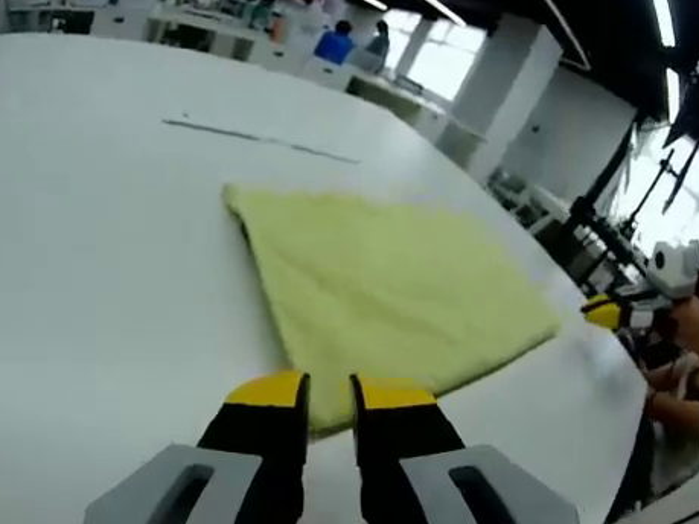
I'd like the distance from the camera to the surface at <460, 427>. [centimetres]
19.0 cm

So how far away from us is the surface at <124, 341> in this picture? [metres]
0.135 m

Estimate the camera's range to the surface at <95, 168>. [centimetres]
20.8 cm

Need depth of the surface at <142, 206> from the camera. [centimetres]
20.8 cm

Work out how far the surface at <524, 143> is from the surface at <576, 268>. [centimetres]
312.2 cm

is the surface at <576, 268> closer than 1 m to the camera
no

